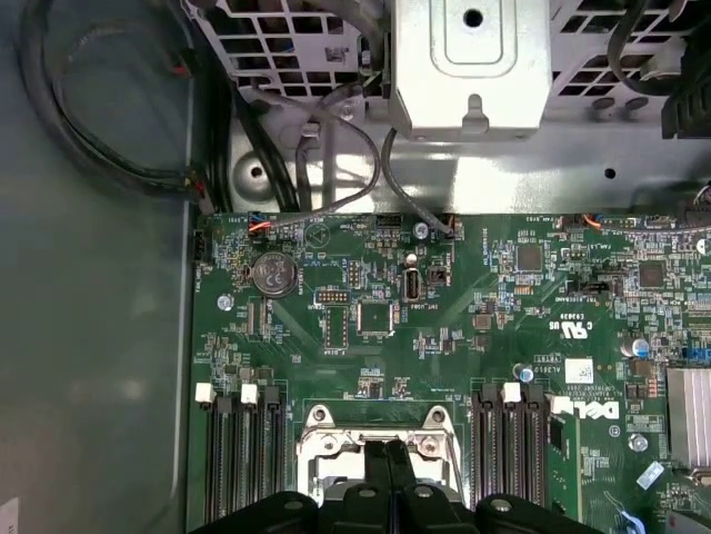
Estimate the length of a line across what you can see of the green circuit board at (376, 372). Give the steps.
Physical size ≈ 22.4 cm
Edges: (191, 372), (665, 373)
Apparent size = √((665 - 191)² + (373 - 372)²) = 474 px
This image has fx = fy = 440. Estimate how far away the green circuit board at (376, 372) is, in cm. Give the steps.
Distance = focal length × physical size / apparent size = 440 × 22.4 / 474 = 20.8 cm
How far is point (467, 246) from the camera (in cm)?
21.2
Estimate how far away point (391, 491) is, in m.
0.12
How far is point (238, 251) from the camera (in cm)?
21.5
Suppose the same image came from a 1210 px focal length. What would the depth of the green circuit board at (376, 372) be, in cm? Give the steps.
Distance = focal length × physical size / apparent size = 1210 × 22.4 / 474 = 57.2 cm
